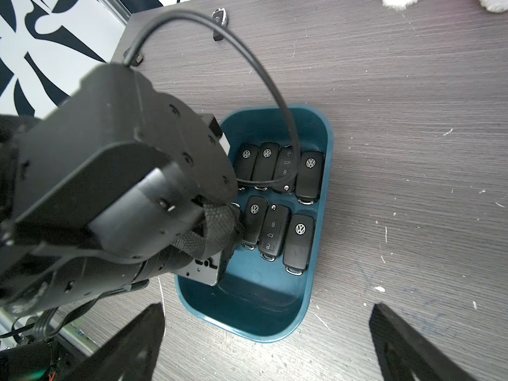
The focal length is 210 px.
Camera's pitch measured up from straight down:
32 deg
